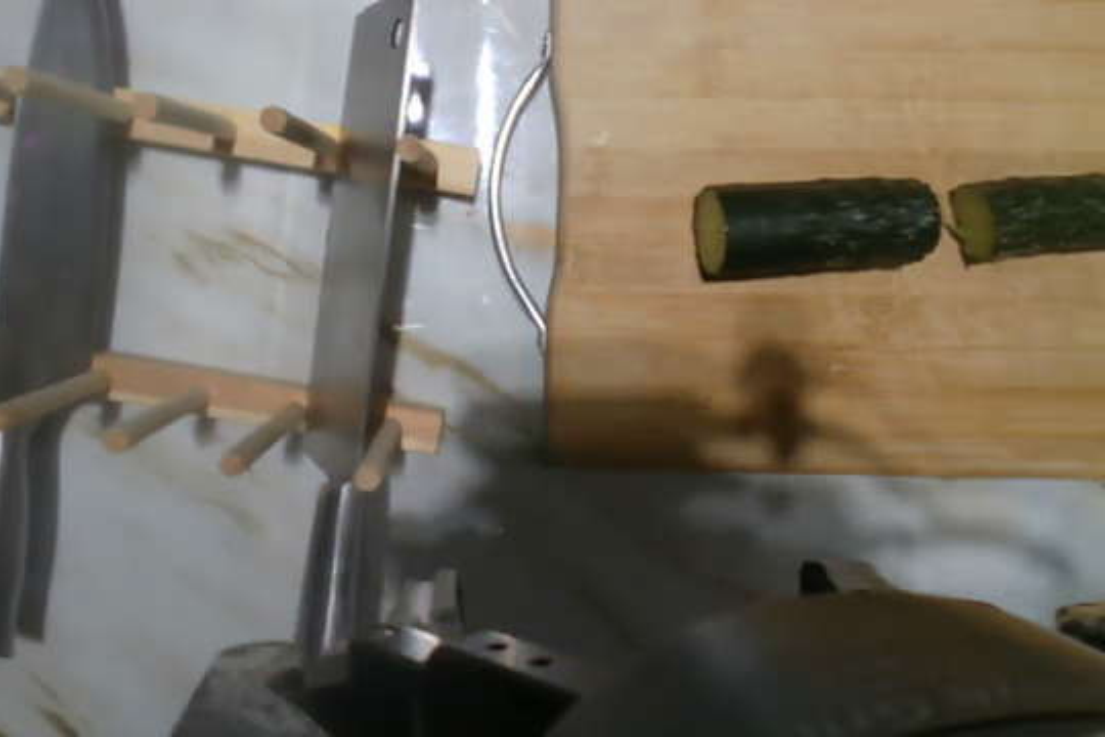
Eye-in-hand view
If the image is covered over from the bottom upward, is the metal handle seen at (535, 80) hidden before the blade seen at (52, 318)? no
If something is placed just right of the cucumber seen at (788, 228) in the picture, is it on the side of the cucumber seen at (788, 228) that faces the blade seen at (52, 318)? no
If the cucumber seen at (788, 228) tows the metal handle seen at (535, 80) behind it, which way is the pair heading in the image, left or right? right
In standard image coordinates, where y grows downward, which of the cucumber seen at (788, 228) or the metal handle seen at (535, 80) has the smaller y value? the metal handle
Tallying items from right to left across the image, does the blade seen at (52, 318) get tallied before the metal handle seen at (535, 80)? no
